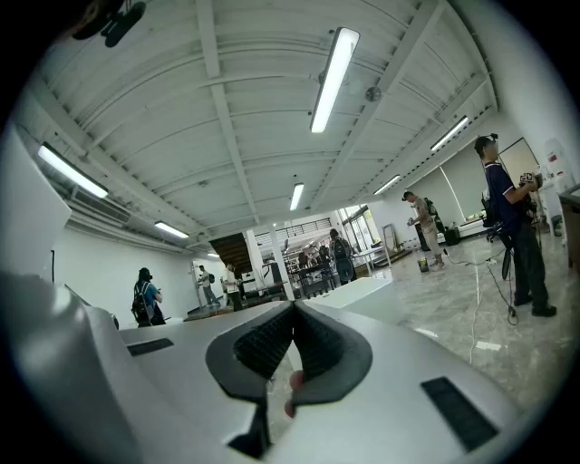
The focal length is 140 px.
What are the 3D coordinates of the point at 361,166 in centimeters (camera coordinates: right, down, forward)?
(167.1, -166.4, 300.9)

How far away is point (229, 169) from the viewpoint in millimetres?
2023

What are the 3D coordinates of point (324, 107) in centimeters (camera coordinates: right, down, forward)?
(32.0, -130.9, 110.6)

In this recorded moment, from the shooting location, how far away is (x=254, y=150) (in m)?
1.855

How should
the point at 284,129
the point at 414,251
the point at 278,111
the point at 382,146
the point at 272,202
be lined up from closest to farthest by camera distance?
the point at 278,111, the point at 284,129, the point at 382,146, the point at 272,202, the point at 414,251

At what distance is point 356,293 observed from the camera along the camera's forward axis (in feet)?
5.082

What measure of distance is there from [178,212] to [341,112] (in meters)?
3.629

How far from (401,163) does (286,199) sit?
351.6cm

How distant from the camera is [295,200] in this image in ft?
10.617

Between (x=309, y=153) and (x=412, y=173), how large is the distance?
14.239ft

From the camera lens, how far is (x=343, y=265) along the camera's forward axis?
291.2 centimetres

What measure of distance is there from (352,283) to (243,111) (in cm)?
278.2

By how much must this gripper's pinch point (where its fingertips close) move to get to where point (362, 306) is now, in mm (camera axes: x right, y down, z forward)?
(753, 749, 1178)

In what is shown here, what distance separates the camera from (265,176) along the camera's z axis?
252.2 cm

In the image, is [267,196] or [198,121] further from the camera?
[267,196]

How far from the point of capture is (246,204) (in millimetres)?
3322

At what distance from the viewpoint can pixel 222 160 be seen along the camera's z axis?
181.2 centimetres

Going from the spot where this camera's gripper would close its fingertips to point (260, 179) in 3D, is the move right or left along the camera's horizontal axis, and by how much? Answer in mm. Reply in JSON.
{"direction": "left", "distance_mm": 664}

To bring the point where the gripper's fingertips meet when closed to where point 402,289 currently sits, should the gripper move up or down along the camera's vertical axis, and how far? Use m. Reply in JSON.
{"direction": "down", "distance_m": 1.046}

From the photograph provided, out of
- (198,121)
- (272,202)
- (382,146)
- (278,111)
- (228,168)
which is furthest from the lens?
(272,202)

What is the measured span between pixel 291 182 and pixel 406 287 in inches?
129.42

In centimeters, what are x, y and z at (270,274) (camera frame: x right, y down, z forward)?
(-81.9, 143.7, 459.4)

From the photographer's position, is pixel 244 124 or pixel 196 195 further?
pixel 196 195

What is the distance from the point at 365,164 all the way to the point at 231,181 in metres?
3.106

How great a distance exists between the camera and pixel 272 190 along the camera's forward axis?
3.092 m

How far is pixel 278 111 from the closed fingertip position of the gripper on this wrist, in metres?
1.987

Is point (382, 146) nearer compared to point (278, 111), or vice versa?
point (278, 111)
